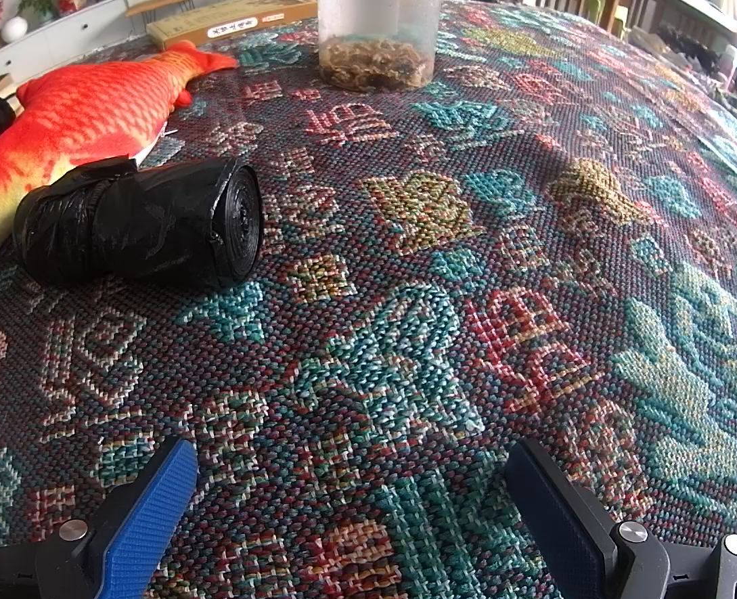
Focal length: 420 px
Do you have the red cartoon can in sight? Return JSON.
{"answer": false}
